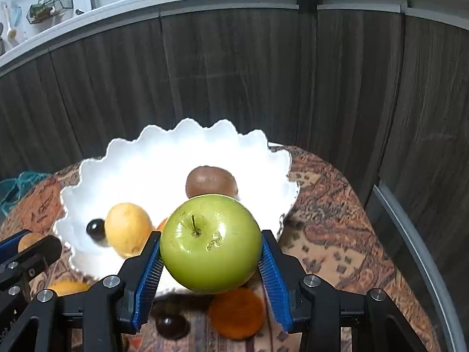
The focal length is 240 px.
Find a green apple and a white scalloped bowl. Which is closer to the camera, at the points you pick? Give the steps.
Green apple: pixel (210, 239), depth ≈ 9.5 cm
White scalloped bowl: pixel (146, 172), depth ≈ 36.2 cm
Comparison: 9.5 < 36.2
Answer: green apple
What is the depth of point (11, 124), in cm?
72.4
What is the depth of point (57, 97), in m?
0.675
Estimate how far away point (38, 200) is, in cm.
35.3
